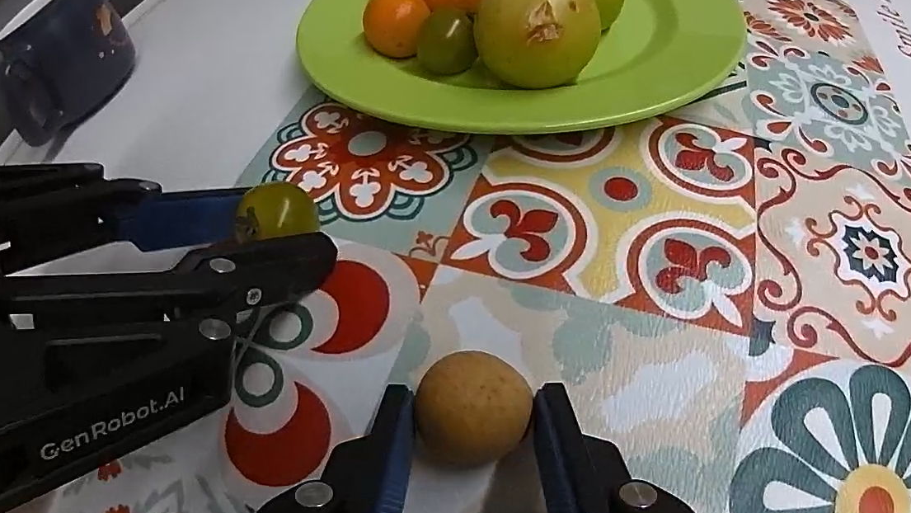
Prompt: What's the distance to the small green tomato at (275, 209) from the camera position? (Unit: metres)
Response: The small green tomato at (275, 209) sits about 0.147 metres away.

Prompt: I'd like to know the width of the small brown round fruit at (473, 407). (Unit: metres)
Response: About 0.027 metres, judging by the image.

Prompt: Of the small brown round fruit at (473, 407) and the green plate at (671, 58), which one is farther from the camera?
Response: The green plate, I'd say.

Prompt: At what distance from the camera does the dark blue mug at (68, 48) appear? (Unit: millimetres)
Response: 214 millimetres.

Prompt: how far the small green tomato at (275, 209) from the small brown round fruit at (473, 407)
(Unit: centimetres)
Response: It comes to 8.6 centimetres.

